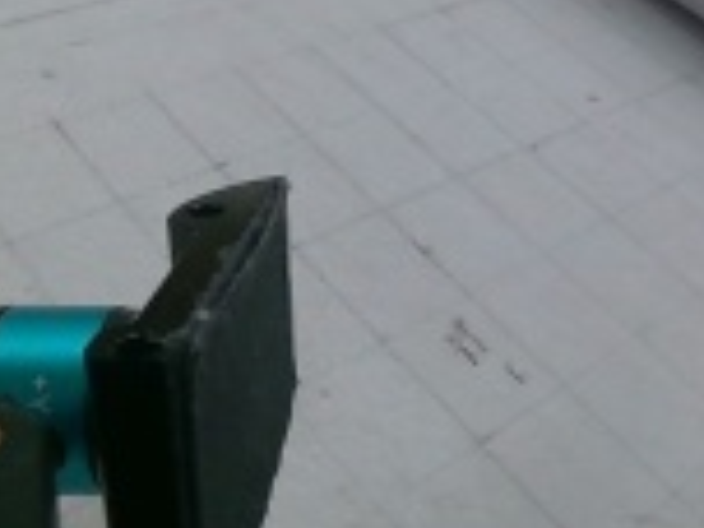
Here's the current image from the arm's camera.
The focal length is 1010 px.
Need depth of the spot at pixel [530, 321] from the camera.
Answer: It's about 0.172m away.
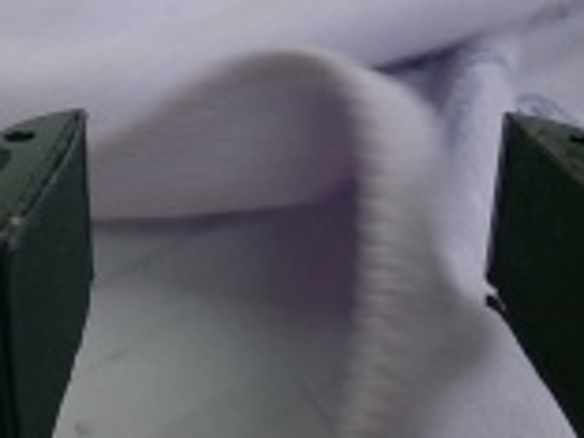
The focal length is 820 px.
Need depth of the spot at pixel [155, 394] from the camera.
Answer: It's about 0.126m away.
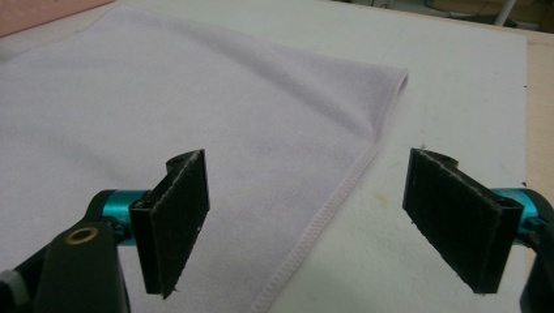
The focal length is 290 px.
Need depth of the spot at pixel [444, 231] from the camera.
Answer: It's about 0.080m away.
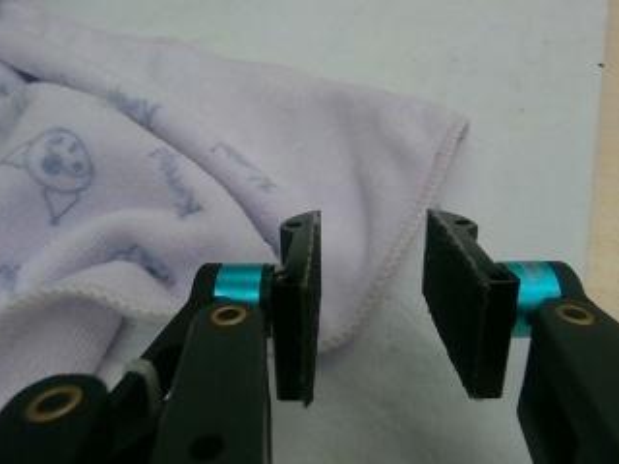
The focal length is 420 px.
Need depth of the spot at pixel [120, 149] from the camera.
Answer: It's about 0.128m away.
